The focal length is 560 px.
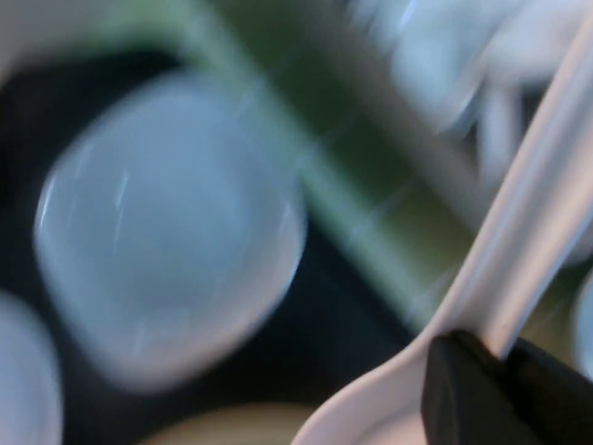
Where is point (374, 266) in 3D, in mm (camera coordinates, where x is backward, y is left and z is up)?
(-281, -38, -22)

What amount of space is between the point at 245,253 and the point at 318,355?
0.062m

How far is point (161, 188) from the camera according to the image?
0.950ft

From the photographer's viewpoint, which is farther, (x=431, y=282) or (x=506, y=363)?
(x=431, y=282)

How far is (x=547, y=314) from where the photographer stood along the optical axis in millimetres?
279

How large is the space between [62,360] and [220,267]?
0.096 meters

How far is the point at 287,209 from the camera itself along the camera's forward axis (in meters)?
0.286

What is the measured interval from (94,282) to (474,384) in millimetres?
233

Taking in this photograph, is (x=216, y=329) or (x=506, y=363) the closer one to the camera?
(x=506, y=363)

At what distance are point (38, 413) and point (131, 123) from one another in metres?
0.159

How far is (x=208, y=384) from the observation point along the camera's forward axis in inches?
11.01

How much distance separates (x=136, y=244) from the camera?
0.288 metres

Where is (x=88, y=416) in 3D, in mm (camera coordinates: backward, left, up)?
(-281, 107, -100)

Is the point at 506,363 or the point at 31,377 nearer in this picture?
the point at 506,363

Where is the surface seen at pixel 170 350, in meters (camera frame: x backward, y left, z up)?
(-0.282, 0.064, -0.066)

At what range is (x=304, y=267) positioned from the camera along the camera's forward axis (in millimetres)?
283

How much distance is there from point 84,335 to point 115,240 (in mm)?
52

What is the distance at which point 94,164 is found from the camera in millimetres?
292

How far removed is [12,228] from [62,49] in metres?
0.100

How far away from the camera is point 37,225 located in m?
0.291

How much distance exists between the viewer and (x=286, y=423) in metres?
0.275
